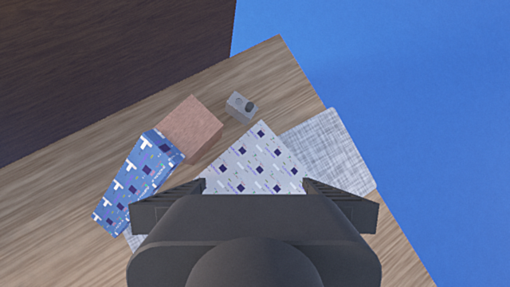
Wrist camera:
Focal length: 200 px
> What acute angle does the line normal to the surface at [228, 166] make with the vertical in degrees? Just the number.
0
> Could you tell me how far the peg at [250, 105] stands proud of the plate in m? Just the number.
0.023
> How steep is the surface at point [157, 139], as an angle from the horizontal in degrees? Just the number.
52
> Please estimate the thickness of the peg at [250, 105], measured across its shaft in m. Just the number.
0.016
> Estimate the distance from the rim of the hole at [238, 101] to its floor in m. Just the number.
0.004
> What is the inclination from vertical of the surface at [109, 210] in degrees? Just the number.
52
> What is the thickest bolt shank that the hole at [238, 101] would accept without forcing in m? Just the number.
0.016
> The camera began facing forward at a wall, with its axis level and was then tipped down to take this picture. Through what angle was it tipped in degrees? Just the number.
77
